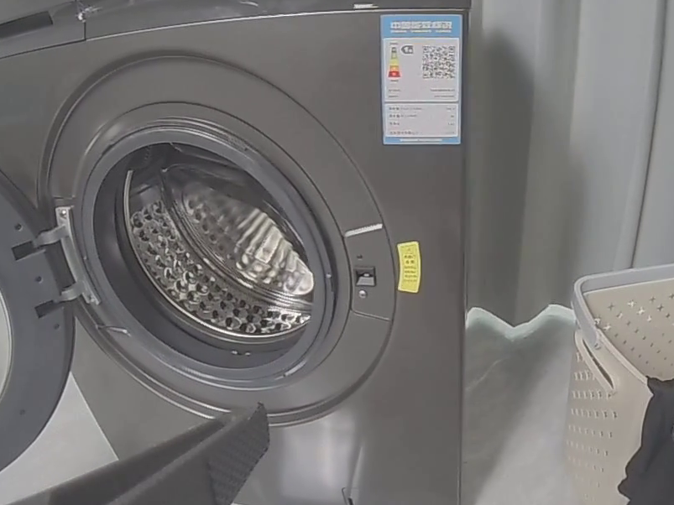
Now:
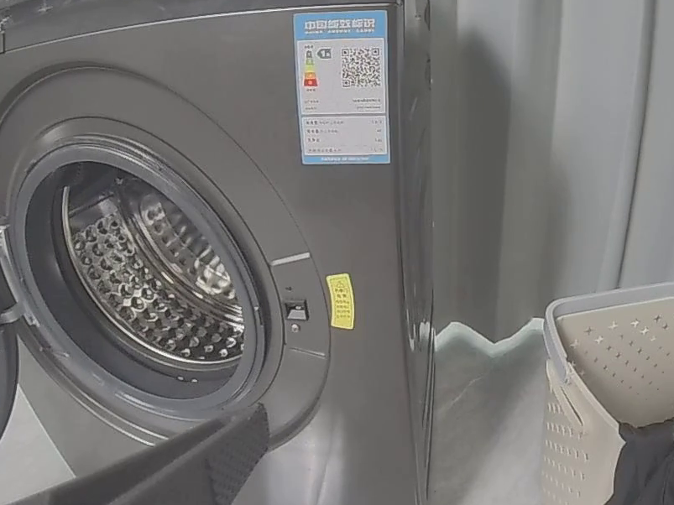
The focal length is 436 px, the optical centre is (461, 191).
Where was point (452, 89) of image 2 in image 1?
[478, 86]
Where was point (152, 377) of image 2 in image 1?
[207, 352]
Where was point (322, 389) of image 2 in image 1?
[382, 352]
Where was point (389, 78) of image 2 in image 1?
[462, 72]
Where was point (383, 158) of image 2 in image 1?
[454, 140]
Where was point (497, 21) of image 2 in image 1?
[521, 23]
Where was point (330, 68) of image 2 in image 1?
[412, 62]
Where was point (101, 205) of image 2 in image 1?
[144, 194]
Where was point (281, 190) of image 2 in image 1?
[361, 166]
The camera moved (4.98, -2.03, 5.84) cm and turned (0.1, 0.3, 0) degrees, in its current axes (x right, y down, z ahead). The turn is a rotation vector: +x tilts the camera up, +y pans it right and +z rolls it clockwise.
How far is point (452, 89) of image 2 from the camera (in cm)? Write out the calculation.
In image 1: (478, 86)
Lens distortion: small
Without the rotation = (478, 86) rotated by (-0.1, -0.3, 0) degrees = (476, 87)
Shift in x = 476 − 452 = 24 px
Pixels from centre = 476 − 461 = 15 px
Depth = (focal length × move right − pixels from centre × move ahead) ÷ shift = (436 × 4.98 − 15 × 5.84) ÷ 24 = (2171.28 − 87.6) ÷ 24 = 2083.68 ÷ 24 = 86.8 cm
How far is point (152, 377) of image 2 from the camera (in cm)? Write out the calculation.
In image 1: (207, 352)
Lens distortion: too large to triangulate
Estimated depth ≈ 44.8 cm
